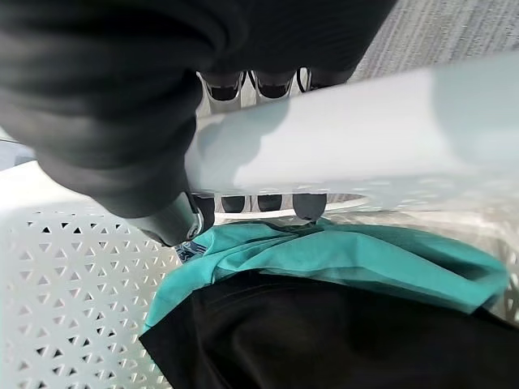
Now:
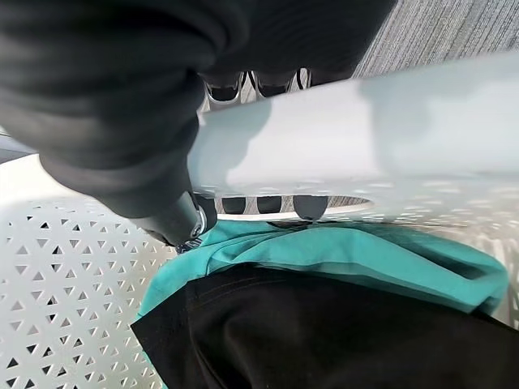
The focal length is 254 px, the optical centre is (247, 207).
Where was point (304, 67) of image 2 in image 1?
on the gripper
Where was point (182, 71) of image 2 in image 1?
on the gripper
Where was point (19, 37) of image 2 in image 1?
on the gripper
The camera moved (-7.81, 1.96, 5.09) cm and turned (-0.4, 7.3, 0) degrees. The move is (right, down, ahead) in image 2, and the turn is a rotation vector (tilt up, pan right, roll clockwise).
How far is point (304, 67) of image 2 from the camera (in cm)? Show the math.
Match in image 1: it moves with the camera, so can't triangulate
Depth by eye ≈ 7.1 cm
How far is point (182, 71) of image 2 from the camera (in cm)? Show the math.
Match in image 1: it moves with the camera, so can't triangulate
Depth by eye ≈ 5.2 cm
